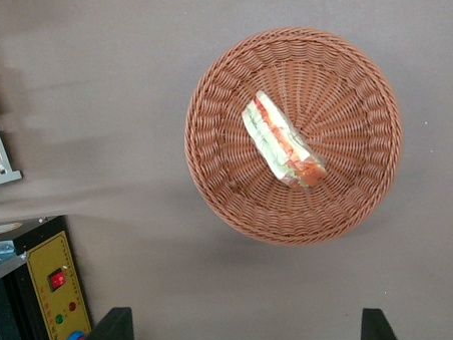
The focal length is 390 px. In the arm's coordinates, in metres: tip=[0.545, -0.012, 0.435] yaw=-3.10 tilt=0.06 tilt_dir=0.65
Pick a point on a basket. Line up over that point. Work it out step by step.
Basket: pixel (357, 196)
Where the gripper would land: (283, 167)
Gap right in the picture ≈ 0.109 m
Gap up in the picture ≈ -0.038 m
Picture right, in the arm's axes = (cos(yaw), sin(yaw)) = (cos(-3.10), sin(-3.10)) = (-0.999, -0.042)
Picture up, in the arm's axes = (-sin(yaw), cos(yaw)) = (0.042, -0.999)
Move = gap right × picture right + gap up × picture up = 0.109 × (-0.999, -0.042) + (-0.038) × (0.042, -0.999) = (-0.110, 0.033) m
Goal = tip + move = (0.545, -0.012) + (-0.110, 0.033) = (0.435, 0.021) m
Distance to move = √((-0.110)² + 0.033²) = 0.115 m
Lined up to begin with (within 0.02 m)? 0.115 ≥ 0.02, so no
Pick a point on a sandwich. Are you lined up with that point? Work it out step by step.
Sandwich: pixel (283, 139)
Where the gripper would land: (283, 167)
Gap right in the picture ≈ 0.004 m
Gap up in the picture ≈ 0.049 m
Picture right, in the arm's axes = (cos(yaw), sin(yaw)) = (cos(-3.10), sin(-3.10)) = (-0.999, -0.042)
Picture up, in the arm's axes = (-sin(yaw), cos(yaw)) = (0.042, -0.999)
Move = gap right × picture right + gap up × picture up = 0.004 × (-0.999, -0.042) + 0.049 × (0.042, -0.999) = (-0.002, -0.049) m
Goal = tip + move = (0.545, -0.012) + (-0.002, -0.049) = (0.543, -0.061) m
Distance to move = √((-0.002)² + (-0.049)²) = 0.049 m
Lined up (within 0.02 m)? 0.049 ≥ 0.02, so no
